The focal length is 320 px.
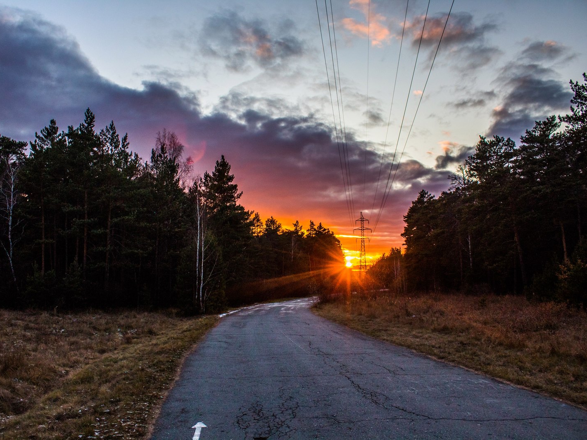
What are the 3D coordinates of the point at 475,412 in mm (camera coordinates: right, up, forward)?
(2996, -3188, 5393)

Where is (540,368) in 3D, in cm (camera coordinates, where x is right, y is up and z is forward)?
(605, -365, 805)

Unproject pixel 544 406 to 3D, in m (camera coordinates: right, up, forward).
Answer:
(4.37, -3.27, 5.74)

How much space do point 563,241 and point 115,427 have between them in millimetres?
34292

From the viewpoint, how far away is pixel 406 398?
19.8ft

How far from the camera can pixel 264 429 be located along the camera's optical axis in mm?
4770

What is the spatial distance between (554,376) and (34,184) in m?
34.9

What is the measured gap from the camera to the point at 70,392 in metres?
6.49

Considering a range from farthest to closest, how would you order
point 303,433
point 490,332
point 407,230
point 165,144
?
point 407,230, point 165,144, point 490,332, point 303,433

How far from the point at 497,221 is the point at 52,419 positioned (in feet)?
126

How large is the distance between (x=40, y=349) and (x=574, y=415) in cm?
1409

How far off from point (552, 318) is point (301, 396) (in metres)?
12.8

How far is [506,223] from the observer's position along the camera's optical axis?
3263cm

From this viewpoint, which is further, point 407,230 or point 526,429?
point 407,230

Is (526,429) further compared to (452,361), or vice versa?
(452,361)

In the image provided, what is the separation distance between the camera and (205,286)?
25.6 meters

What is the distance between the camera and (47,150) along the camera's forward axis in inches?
1102

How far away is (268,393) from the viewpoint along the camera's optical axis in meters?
6.43

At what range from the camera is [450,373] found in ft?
26.0

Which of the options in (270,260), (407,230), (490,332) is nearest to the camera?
(490,332)

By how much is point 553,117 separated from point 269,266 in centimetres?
4930

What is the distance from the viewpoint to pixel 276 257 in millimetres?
74897

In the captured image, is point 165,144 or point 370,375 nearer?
point 370,375
